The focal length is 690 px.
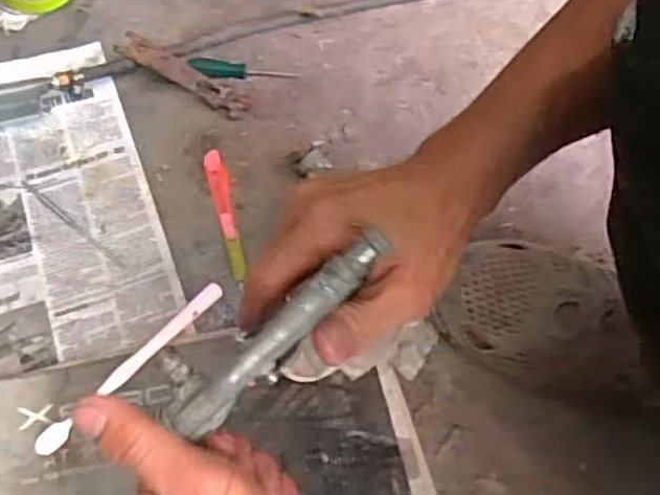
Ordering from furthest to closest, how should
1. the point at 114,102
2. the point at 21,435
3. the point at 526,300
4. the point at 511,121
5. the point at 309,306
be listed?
1. the point at 114,102
2. the point at 526,300
3. the point at 21,435
4. the point at 511,121
5. the point at 309,306

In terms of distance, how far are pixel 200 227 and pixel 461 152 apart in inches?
12.19

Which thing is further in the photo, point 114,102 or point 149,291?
point 114,102

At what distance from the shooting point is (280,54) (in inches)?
28.01

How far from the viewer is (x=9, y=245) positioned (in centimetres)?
58.4

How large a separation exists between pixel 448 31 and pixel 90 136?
1.309 ft

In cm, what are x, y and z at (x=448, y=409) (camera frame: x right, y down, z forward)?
(9.2, 12.7, 57.1)

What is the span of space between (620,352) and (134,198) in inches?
16.35

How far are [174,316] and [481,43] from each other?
44.3 centimetres

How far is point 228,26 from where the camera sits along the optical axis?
72.5cm

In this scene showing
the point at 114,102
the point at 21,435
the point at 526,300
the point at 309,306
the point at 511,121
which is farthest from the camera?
the point at 114,102

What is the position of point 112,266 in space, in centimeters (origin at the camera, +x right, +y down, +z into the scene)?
(-18.8, 1.7, 58.8)

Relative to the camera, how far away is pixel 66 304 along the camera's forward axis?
22.40 inches

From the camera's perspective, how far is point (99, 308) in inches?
22.45

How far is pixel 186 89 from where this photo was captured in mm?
674

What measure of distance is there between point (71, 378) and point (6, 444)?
6.5 cm

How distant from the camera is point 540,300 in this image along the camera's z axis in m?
0.575

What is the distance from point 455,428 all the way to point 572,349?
0.355 feet

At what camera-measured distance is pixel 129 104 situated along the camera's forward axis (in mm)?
669

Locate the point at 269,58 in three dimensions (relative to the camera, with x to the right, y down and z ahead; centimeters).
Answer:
(-6.3, -19.8, 70.9)

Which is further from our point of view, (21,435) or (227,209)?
(227,209)

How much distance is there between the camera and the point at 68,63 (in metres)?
0.693

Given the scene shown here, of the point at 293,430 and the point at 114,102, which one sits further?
the point at 114,102
